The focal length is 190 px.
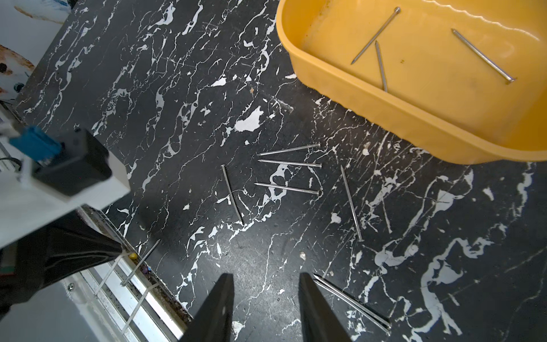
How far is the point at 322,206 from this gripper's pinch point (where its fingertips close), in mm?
132

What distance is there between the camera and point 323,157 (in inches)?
8.63

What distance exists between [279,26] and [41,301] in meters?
0.469

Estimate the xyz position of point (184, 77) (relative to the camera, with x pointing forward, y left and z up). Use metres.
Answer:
(0.287, 0.122, 0.133)

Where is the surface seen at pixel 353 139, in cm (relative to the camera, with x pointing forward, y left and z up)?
(21.4, -9.8, 3.4)

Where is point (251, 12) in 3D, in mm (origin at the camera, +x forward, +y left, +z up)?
(277, 20, 216)

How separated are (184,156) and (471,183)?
319 millimetres

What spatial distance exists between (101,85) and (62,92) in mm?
93

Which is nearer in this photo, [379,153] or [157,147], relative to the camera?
[379,153]

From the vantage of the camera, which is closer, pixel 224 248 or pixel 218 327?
pixel 218 327

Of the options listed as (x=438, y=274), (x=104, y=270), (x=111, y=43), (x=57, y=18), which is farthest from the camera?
(x=57, y=18)

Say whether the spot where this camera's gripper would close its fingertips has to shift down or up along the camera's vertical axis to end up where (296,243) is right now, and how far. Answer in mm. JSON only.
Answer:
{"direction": "down", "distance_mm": 22}

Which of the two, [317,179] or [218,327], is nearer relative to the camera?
[218,327]

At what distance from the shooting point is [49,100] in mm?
358

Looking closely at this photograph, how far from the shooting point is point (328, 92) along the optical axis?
0.670ft

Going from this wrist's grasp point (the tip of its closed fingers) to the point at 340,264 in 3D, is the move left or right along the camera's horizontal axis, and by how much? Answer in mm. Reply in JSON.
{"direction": "right", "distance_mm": 77}

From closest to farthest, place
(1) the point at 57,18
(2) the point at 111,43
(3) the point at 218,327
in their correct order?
(3) the point at 218,327, (2) the point at 111,43, (1) the point at 57,18

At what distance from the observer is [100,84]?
33.0 cm

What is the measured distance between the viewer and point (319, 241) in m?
0.206

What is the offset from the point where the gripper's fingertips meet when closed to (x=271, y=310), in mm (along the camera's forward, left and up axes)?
(112, -6, -88)

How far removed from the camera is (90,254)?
0.650ft

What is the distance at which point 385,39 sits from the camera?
220mm

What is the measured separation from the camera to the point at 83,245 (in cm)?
18.7

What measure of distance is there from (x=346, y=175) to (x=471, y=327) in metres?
0.158

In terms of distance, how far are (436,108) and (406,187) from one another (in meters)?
0.081

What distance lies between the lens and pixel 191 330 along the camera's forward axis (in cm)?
6.1

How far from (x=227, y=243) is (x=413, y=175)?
0.699ft
